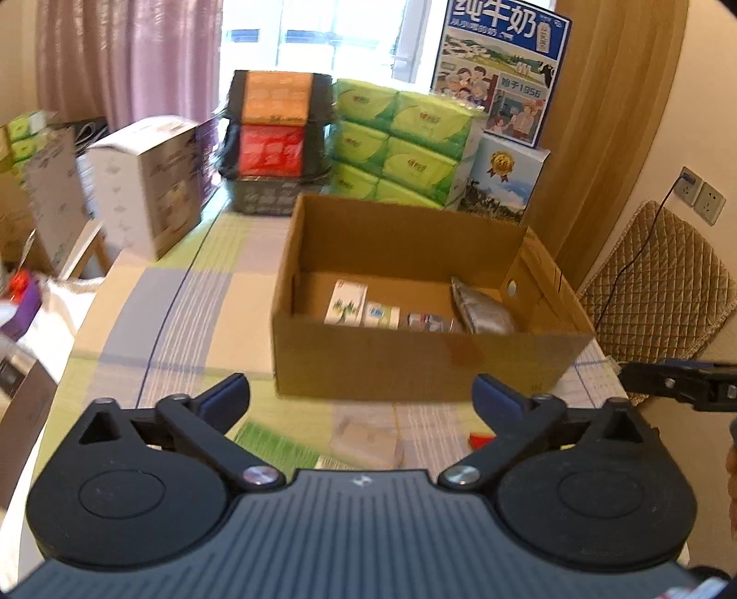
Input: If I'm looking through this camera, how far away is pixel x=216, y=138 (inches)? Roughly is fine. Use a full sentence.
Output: The depth of pixel x=216, y=138 is 22 inches.
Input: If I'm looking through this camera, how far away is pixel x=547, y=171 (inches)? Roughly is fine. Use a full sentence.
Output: The depth of pixel x=547, y=171 is 29 inches.
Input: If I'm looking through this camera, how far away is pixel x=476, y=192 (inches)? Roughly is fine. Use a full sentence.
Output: The depth of pixel x=476, y=192 is 25 inches.
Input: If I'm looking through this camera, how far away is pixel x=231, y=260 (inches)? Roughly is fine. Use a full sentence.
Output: The depth of pixel x=231, y=260 is 20 inches.
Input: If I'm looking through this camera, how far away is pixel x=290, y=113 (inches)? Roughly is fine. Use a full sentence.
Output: The depth of pixel x=290, y=113 is 19 inches.
